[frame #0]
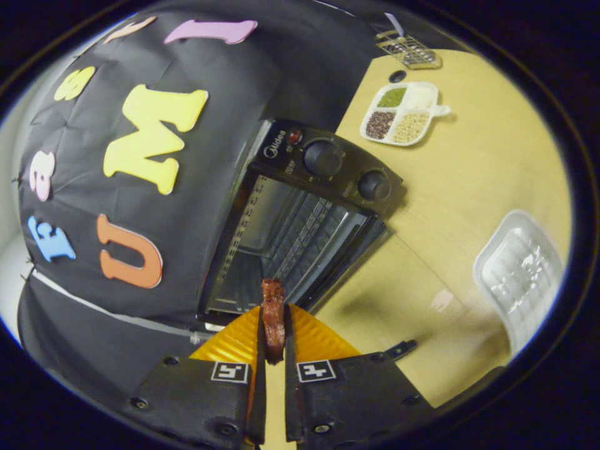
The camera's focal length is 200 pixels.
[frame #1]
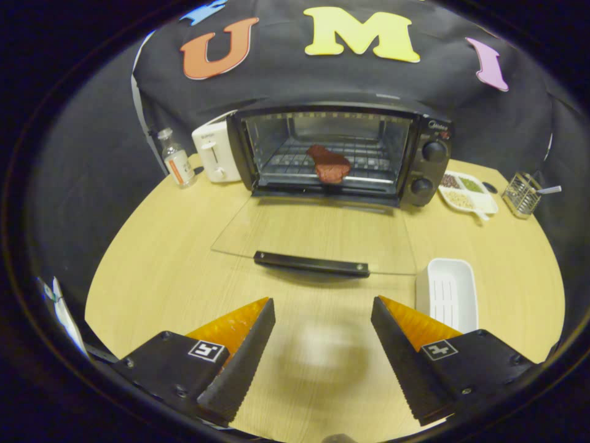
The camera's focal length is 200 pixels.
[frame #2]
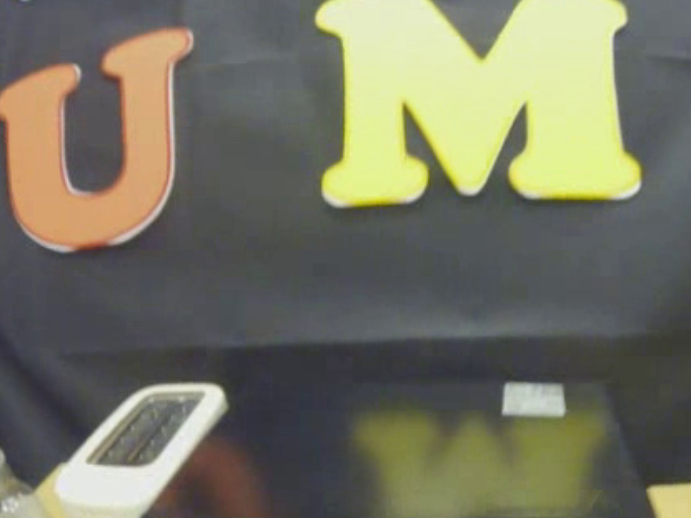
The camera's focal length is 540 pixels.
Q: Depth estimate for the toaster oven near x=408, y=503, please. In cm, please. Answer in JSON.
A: {"result_cm": 28.5}
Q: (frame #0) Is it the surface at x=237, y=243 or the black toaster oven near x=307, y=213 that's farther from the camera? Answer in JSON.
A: {"result": "black toaster oven near x=307, y=213"}
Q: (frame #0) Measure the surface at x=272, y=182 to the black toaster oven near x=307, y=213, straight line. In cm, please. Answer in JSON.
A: {"result_cm": 17.9}
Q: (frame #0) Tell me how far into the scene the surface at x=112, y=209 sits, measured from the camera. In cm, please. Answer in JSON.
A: {"result_cm": 45.4}
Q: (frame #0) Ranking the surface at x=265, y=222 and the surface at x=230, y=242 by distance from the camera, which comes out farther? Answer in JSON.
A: {"result": "surface at x=265, y=222"}
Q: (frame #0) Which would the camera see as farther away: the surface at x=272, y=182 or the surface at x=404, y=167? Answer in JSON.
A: {"result": "surface at x=404, y=167"}
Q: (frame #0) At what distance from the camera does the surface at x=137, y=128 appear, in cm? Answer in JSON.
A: {"result_cm": 38.3}
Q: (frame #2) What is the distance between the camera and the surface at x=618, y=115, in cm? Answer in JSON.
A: {"result_cm": 53.3}
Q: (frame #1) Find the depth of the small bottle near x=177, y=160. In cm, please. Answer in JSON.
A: {"result_cm": 41.9}
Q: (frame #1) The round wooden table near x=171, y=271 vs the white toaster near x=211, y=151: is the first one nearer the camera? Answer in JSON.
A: {"result": true}
